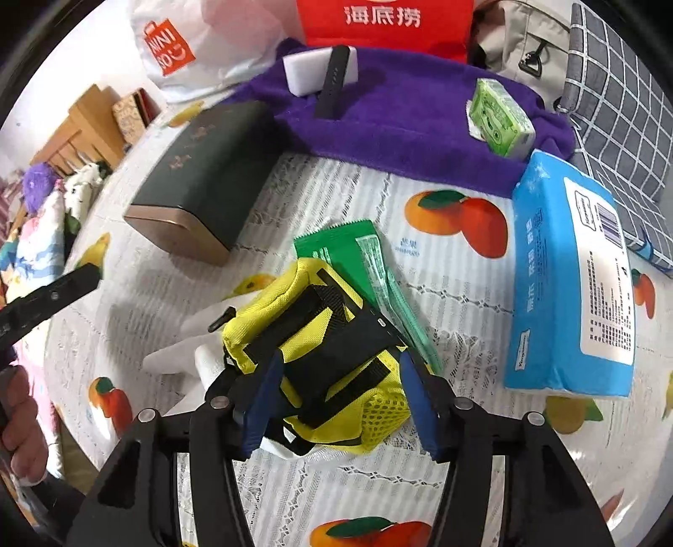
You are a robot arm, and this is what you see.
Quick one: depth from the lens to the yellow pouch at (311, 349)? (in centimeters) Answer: 12
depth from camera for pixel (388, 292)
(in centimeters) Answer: 16
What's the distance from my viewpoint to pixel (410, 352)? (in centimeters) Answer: 10
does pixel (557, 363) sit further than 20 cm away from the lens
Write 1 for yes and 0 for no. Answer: 0
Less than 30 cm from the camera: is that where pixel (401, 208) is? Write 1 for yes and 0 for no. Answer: 1
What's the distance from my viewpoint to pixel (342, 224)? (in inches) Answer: 7
